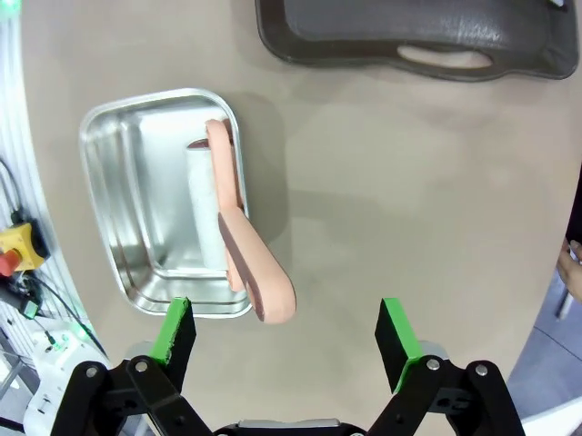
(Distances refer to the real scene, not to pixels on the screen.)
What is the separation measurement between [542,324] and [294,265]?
5.901ft

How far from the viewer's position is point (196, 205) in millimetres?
246

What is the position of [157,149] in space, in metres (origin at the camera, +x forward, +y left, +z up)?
(0.270, 0.118, 0.065)

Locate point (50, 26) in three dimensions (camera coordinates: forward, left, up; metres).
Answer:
(0.218, 0.237, 0.193)

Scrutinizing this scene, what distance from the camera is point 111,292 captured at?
33.9 cm

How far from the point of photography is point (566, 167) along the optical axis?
10.22 inches

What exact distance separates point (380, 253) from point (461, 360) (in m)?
0.21

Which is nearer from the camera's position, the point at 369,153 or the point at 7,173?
the point at 369,153

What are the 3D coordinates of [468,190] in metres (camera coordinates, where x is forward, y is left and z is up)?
(0.276, -0.164, 0.031)

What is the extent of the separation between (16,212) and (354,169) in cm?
57.1

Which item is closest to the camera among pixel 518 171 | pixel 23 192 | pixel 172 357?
pixel 172 357

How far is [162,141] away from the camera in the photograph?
26.8 centimetres

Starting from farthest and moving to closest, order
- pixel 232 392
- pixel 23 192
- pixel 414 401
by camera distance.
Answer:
pixel 23 192, pixel 232 392, pixel 414 401

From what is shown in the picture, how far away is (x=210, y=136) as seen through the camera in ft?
0.69

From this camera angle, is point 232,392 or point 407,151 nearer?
point 407,151

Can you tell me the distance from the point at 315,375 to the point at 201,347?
0.469 feet

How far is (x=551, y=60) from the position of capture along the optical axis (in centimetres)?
19.7

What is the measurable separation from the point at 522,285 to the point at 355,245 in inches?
8.68

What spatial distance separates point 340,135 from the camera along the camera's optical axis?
0.26m

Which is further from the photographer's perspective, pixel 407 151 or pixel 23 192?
pixel 23 192

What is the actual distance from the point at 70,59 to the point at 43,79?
42 millimetres

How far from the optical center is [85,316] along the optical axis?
550 mm

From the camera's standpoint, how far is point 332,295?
32.8 cm
